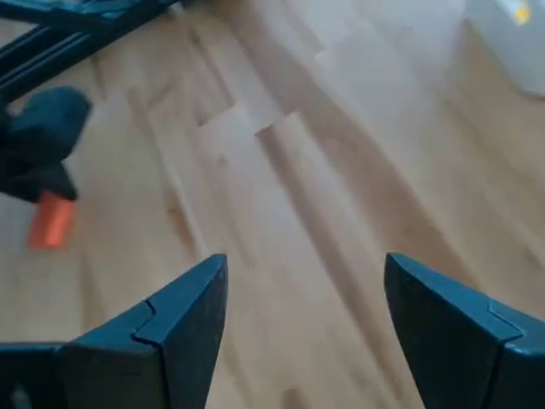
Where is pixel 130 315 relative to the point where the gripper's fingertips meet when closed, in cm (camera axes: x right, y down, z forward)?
(-3.8, 0.1, -4.0)

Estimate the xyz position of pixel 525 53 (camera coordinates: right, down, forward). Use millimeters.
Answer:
(187, -111, 269)

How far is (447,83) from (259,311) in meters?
0.244

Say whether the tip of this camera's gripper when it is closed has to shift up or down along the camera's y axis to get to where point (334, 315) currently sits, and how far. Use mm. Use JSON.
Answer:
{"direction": "down", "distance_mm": 60}

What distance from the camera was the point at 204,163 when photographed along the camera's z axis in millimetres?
346

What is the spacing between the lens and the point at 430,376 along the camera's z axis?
8.0 cm

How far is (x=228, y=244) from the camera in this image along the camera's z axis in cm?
30.7

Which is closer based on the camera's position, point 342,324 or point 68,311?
point 342,324

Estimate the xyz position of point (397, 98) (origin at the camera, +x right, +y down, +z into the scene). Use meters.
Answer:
(0.108, -0.092, 0.317)

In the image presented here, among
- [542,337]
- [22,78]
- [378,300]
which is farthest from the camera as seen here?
[22,78]

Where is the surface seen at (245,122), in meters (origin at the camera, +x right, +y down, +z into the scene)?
(-0.025, -0.078, 0.351)

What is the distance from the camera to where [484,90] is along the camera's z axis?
0.979 feet

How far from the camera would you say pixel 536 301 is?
0.772 ft

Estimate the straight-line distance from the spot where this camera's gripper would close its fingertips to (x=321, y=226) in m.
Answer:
0.183

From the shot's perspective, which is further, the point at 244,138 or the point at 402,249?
the point at 244,138

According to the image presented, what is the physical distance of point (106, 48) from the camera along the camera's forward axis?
1.450ft

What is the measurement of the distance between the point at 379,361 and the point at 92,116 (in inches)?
14.79

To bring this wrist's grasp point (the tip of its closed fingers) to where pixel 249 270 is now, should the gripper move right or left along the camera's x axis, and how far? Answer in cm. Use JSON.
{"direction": "left", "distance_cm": 3.0}

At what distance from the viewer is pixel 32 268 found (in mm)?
351

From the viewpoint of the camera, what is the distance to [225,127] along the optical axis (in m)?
0.355

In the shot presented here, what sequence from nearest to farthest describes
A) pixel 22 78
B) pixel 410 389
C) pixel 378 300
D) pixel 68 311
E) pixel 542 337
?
pixel 542 337 < pixel 410 389 < pixel 378 300 < pixel 68 311 < pixel 22 78

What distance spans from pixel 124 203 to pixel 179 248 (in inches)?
3.13

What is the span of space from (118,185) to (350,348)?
10.23 inches

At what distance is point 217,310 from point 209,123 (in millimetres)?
294

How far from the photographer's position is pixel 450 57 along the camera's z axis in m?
0.319

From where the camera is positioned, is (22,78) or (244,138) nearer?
(244,138)

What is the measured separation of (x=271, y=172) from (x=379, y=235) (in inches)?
4.22
